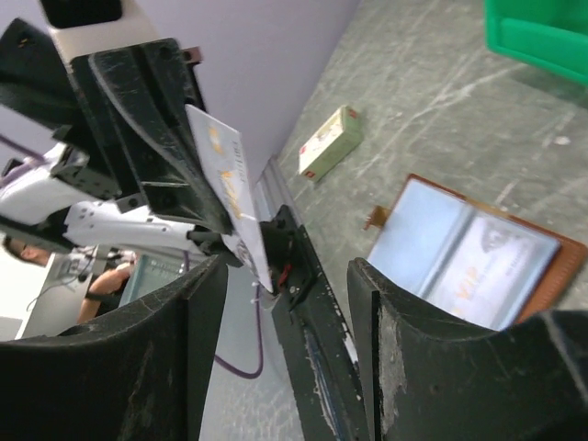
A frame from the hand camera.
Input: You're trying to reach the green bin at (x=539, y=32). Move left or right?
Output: Right
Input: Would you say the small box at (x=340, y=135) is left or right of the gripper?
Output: Right
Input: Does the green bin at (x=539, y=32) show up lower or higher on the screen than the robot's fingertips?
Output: Higher
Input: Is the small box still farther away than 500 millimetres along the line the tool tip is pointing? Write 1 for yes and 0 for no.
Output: 0
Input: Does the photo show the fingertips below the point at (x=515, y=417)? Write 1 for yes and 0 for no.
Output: 0
